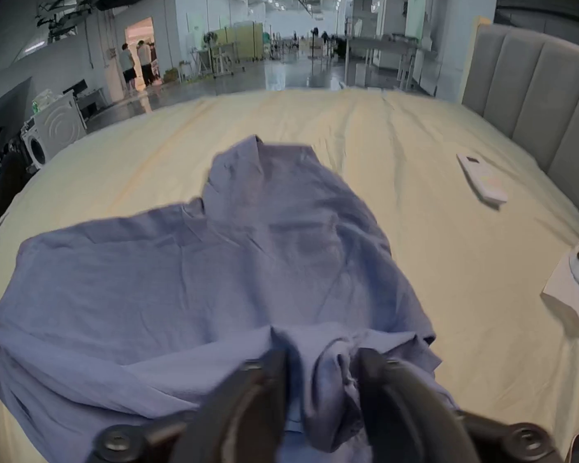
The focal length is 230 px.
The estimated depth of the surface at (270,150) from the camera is 27cm.
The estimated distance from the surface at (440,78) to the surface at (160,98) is 493cm.
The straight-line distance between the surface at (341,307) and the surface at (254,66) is 512cm.
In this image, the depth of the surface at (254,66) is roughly 394cm.
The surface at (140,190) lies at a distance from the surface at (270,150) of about 22cm.
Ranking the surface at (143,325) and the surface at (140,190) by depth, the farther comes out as the surface at (140,190).
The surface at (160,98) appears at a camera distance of 391cm.
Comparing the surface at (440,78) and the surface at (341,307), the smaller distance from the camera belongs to the surface at (341,307).
